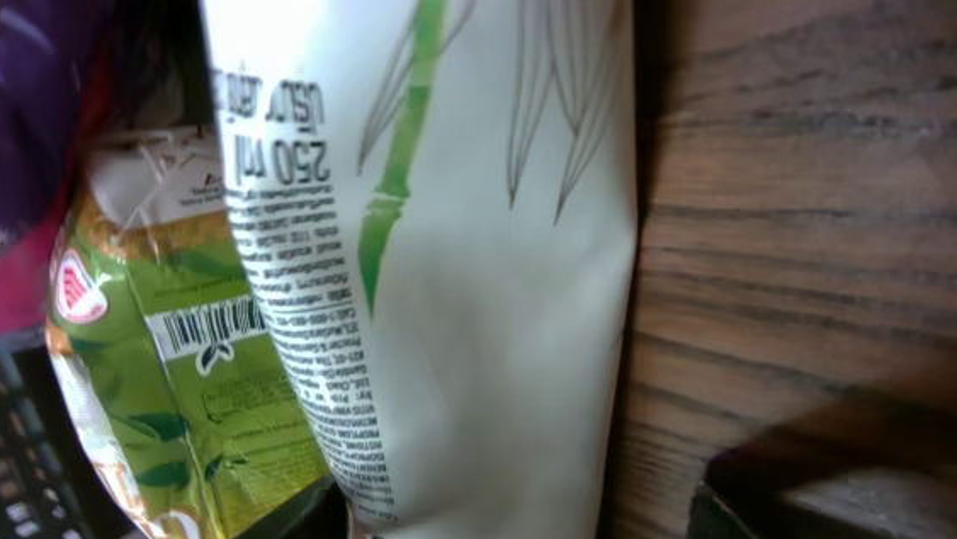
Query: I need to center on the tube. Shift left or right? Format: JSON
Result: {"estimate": "left"}
